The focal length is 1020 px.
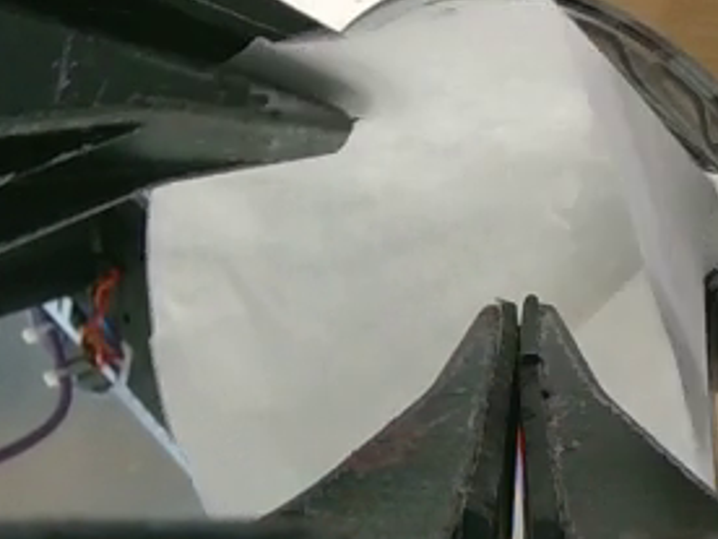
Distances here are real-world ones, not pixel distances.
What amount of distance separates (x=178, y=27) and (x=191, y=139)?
0.048 feet

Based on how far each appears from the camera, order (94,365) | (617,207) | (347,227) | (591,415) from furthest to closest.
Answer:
(94,365)
(347,227)
(617,207)
(591,415)

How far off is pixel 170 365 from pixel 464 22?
7.9 centimetres

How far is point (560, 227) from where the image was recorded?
14.6 centimetres

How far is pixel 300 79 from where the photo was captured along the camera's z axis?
15.0cm

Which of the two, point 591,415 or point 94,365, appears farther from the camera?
point 94,365

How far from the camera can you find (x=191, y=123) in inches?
5.25

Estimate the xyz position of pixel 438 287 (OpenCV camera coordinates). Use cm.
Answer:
(1.3, 0.3, 15.9)

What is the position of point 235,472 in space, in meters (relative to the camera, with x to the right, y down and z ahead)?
(-0.020, 0.033, 0.179)

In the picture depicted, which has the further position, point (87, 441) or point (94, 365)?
point (87, 441)

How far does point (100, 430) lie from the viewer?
2.022ft

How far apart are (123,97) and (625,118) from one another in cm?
6.3

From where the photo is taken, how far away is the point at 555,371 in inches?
4.37

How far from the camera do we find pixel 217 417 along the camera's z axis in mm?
179

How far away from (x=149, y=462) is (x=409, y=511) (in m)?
0.527

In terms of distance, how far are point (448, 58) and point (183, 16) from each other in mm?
36

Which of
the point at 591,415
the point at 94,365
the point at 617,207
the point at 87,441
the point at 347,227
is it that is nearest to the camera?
the point at 591,415

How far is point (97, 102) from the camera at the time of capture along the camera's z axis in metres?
0.119

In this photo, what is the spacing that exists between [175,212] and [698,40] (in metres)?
0.096

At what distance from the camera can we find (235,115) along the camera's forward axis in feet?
0.445

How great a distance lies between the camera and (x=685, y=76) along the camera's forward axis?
12.3 cm

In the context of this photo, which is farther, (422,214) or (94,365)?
(94,365)

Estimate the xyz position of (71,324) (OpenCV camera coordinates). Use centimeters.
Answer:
(-15.5, 2.8, 60.1)
